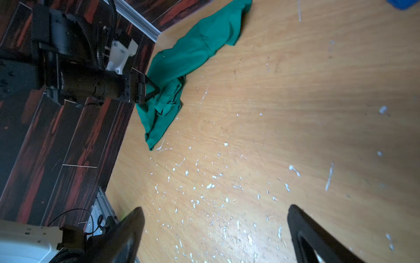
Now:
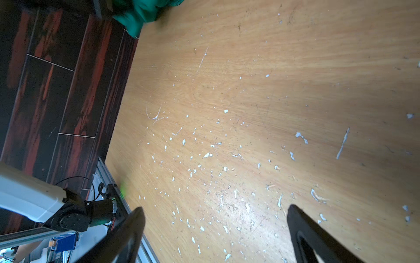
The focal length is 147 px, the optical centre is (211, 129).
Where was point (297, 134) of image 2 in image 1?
[290, 167]
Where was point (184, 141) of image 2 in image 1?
[187, 172]
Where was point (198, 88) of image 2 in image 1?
[200, 122]
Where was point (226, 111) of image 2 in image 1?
[225, 144]
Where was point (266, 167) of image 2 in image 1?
[265, 198]
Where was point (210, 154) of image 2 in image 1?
[212, 185]
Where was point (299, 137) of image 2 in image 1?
[292, 170]
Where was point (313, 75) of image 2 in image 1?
[299, 116]
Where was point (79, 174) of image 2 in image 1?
[78, 206]
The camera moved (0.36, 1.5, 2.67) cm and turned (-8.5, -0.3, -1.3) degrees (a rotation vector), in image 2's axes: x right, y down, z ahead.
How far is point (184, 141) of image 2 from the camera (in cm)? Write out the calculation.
Match in image 1: (187, 172)
Lens distortion: small
Corrected for the turn = (187, 172) rotated by (8.5, 0.3, 1.3) degrees = (188, 149)
Shift in y = 149 - 141 = 8 px, too small to triangulate
Depth by eye: about 31.2 cm
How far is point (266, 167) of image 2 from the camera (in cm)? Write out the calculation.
Match in image 1: (265, 198)
Lens distortion: small
Corrected for the turn = (265, 198) rotated by (8.5, 0.3, 1.3) degrees = (262, 174)
Shift in y = 174 - 167 = 7 px, too small to triangulate
Depth by eye: about 19.4 cm
